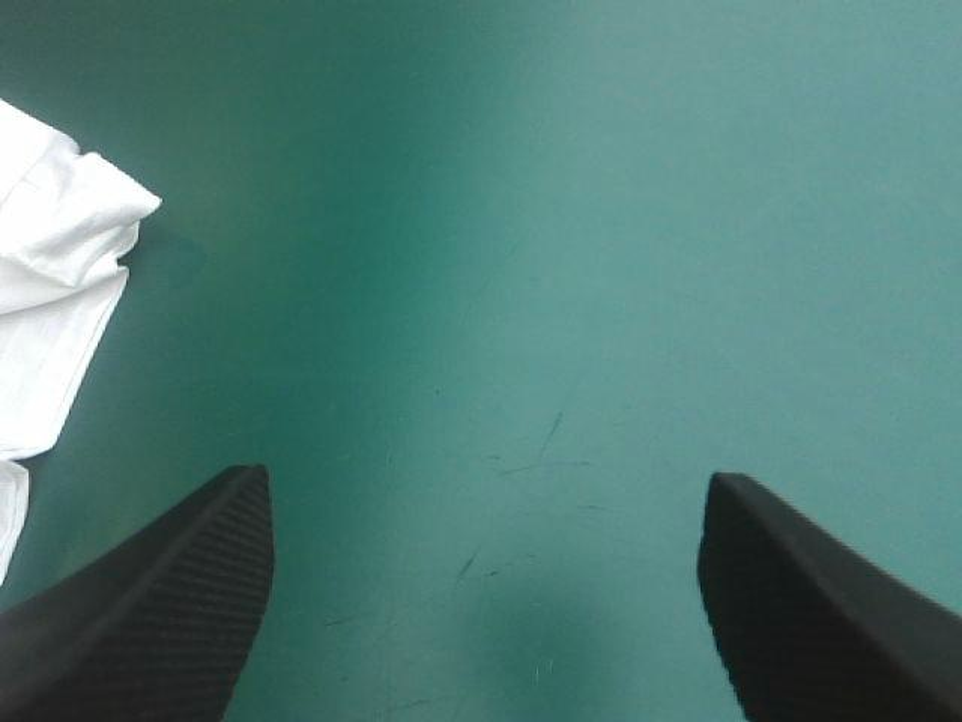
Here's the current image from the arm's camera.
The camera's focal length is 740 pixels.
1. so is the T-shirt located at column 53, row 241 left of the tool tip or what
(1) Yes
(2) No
1
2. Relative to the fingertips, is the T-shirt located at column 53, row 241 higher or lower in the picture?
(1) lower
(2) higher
2
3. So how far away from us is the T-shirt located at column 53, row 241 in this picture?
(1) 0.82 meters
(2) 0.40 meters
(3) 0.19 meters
2
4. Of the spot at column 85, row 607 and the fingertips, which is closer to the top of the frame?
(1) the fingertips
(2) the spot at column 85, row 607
1
